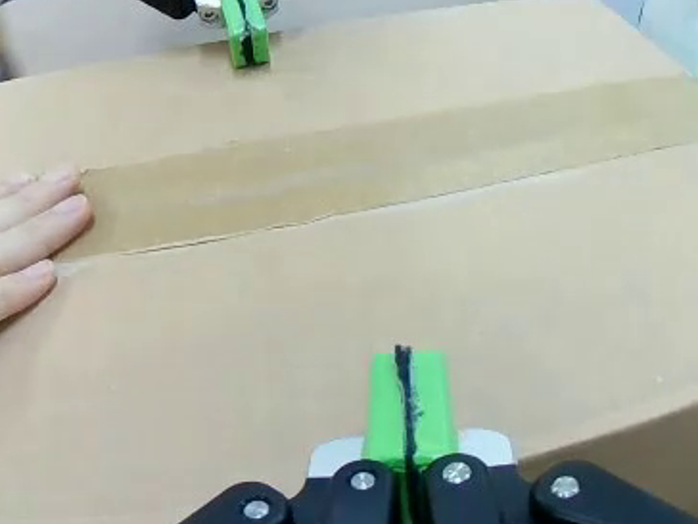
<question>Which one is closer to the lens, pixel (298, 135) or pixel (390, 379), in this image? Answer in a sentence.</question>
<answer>It looks like pixel (390, 379) is nearer.</answer>
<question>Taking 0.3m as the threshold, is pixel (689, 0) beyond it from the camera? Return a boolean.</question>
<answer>true</answer>
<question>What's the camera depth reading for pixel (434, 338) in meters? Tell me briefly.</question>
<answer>Maybe 0.168m.</answer>
